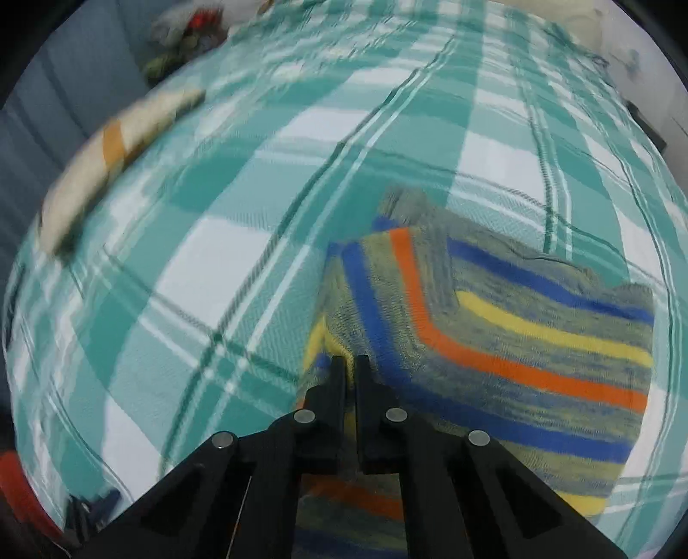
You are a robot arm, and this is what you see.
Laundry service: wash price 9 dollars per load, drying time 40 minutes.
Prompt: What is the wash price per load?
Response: 9 dollars per load

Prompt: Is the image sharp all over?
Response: No, it is rather soft, and the far edges and background are blurry.

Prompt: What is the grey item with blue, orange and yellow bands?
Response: It is a piece of striped fabric that looks like a folded garment.

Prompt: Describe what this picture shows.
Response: A dark two-fingered gripper reaches toward a piece of cloth lying on a round surface covered with a checked fabric, with a few blurry items around the edges.

Prompt: Depth of the striped garment seen at (495,344) from the viewer? [m] A rough figure will do. Answer in JSON.
Response: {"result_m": 0.10}

